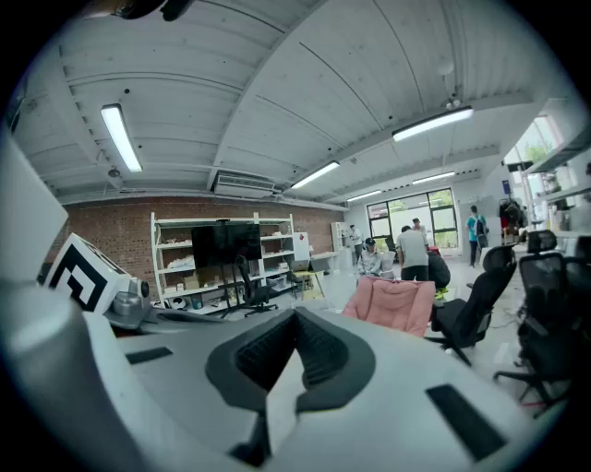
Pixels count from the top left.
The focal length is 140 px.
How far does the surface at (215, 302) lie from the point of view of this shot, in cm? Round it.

About 241 cm.

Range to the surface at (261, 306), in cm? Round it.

Its depth is about 218 cm.

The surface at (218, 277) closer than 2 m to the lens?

No

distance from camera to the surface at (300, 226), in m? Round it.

4.48 m from the camera.

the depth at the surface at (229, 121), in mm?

I'd estimate 1227 mm.

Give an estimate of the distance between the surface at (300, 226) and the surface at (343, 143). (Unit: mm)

It's about 2804 mm.

